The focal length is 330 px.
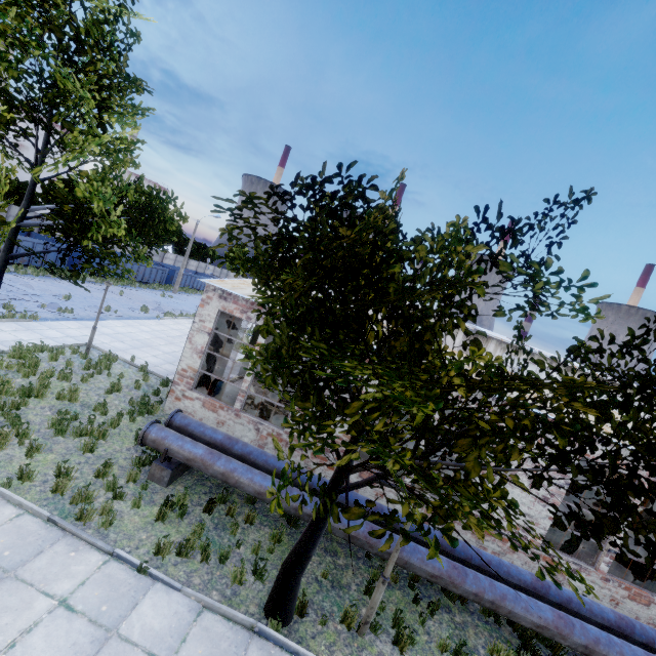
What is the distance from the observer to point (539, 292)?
4574 millimetres

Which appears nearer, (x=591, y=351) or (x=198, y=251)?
(x=591, y=351)

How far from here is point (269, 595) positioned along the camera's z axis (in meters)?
6.35

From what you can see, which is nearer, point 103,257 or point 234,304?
point 103,257

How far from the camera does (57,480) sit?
7.02 metres

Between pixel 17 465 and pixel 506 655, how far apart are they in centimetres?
1160

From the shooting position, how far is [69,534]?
6.34 metres

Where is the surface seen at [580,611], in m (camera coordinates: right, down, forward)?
(6.14, 6.88, 7.96)

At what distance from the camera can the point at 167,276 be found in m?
41.8

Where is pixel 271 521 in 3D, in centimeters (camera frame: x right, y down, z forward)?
(-150, 510, 866)

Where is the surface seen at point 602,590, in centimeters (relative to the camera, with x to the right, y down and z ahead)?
(837, 802, 1001)

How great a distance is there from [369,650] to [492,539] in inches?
240

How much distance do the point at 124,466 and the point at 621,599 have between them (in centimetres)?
1501

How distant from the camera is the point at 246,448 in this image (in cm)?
925

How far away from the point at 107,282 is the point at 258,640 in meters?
13.7

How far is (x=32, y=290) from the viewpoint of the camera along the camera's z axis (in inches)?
789

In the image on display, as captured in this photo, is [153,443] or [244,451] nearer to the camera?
[153,443]

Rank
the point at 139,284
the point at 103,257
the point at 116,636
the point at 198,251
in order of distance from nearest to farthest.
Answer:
the point at 116,636 < the point at 103,257 < the point at 139,284 < the point at 198,251

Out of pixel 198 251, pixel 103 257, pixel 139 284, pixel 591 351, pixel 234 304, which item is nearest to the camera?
pixel 591 351

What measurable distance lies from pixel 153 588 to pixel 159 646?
0.95m

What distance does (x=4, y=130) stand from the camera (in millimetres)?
7238

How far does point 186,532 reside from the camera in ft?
24.1

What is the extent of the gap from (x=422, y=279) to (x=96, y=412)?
11414 mm
